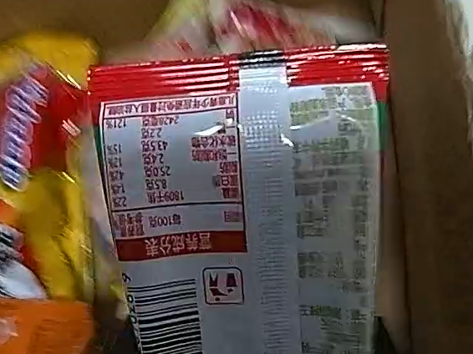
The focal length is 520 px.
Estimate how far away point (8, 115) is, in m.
0.23
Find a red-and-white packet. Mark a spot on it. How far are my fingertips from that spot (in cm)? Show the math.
Where the fingertips would meet: at (259, 341), depth ≈ 12.9 cm
Red-and-white packet: at (239, 166), depth ≈ 9.0 cm
Forward = object depth - fingertip depth = 9.0 - 12.9 = -3.9 cm
Right of the fingertips ≈ -0.4 cm
Down from the fingertips ≈ -4.2 cm
Total distance = √(forward² + right² + down²) = √((-3.9)² + (-0.4)² + (-4.2)²) = 5.7 cm
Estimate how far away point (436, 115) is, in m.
0.14
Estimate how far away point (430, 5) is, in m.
0.12
